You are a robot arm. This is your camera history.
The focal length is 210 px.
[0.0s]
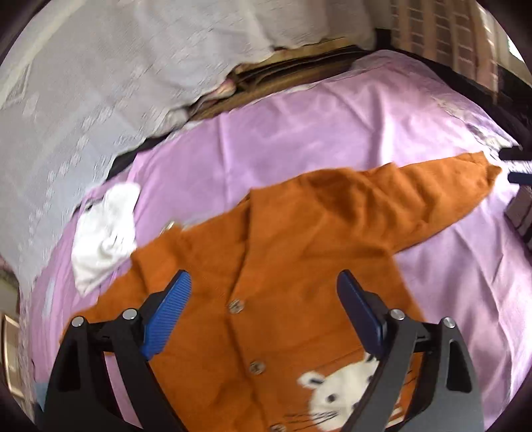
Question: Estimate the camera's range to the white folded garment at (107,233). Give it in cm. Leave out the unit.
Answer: 29.9

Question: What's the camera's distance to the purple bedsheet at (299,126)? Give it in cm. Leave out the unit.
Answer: 33.9

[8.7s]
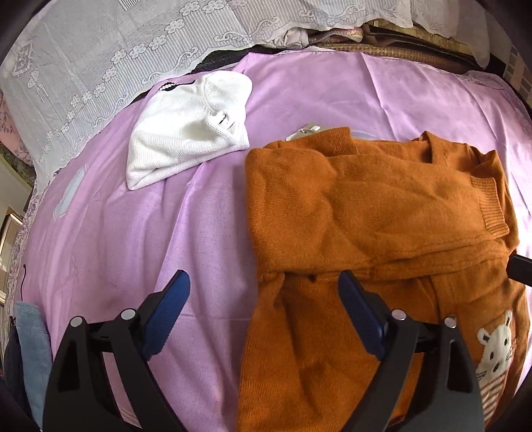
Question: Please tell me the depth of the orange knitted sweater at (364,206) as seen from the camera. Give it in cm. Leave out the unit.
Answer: 14.8

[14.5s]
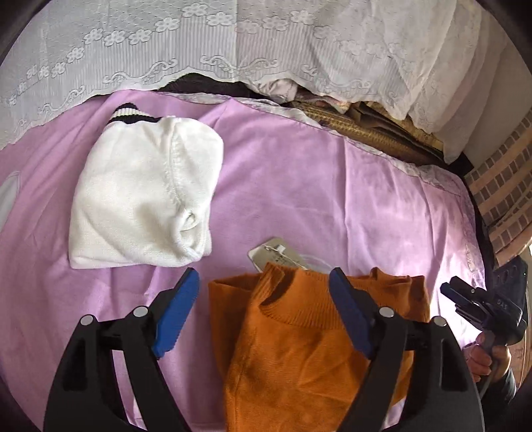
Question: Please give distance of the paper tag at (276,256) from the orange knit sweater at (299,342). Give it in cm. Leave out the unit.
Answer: 10.8

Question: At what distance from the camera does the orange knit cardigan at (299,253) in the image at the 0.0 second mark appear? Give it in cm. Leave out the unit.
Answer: 19.6

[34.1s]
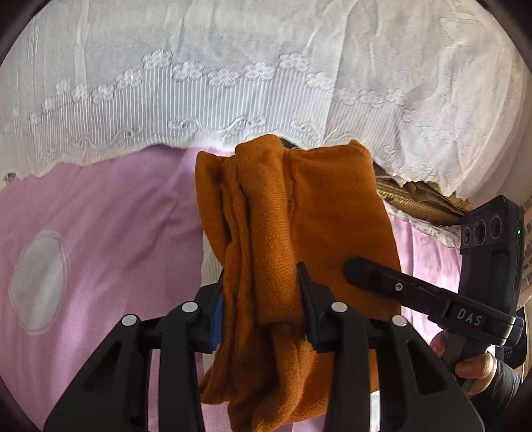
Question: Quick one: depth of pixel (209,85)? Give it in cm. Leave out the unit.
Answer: 28.3

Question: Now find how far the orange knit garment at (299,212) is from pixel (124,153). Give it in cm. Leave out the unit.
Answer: 32.6

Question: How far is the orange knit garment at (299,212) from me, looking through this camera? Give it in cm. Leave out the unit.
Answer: 14.7

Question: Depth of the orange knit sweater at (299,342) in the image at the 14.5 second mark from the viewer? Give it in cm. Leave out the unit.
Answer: 17.5

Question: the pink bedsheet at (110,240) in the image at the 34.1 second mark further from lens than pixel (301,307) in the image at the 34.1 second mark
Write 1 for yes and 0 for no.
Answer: 1

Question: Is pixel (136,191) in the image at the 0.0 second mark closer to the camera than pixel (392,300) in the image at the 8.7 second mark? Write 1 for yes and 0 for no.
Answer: 0

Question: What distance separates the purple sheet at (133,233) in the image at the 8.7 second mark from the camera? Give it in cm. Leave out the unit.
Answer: 20.0

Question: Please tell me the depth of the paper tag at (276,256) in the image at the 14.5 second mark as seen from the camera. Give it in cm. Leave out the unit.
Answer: 24.6

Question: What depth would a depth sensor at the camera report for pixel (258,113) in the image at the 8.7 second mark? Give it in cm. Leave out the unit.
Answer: 27.8

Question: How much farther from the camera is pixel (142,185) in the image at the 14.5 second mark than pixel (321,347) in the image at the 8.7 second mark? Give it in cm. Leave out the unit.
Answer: 8.5

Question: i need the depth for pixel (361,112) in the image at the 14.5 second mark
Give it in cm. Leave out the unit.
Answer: 46.3

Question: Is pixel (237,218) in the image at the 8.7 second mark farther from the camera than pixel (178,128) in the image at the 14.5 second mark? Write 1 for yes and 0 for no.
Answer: 0

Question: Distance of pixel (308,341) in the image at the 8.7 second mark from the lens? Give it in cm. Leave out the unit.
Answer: 11.7

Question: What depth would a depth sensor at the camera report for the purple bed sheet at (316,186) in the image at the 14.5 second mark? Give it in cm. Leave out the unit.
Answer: 32.1

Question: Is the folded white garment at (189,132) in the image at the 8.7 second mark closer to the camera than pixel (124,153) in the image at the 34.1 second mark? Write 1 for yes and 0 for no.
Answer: 1

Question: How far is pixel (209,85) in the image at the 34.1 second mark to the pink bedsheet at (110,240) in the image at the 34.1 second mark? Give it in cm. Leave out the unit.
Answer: 28.5

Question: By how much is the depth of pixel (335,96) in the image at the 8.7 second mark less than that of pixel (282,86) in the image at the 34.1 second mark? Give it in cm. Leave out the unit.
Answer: 4.4

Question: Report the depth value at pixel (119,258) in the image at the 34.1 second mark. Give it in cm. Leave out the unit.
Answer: 21.2

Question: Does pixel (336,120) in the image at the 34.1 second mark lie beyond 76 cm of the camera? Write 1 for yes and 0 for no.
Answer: 0

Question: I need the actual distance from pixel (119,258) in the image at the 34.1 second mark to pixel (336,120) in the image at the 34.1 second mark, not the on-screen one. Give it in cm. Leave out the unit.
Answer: 44.4

